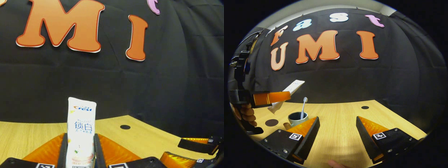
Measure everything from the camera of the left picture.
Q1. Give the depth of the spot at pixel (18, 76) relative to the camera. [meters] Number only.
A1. 0.35

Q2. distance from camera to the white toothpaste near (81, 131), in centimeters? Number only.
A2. 13

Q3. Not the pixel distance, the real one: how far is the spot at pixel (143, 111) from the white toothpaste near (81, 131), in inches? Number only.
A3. 30

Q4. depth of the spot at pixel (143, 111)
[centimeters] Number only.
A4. 81

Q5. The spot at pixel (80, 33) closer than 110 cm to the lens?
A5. Yes

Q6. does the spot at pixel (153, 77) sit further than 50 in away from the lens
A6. No

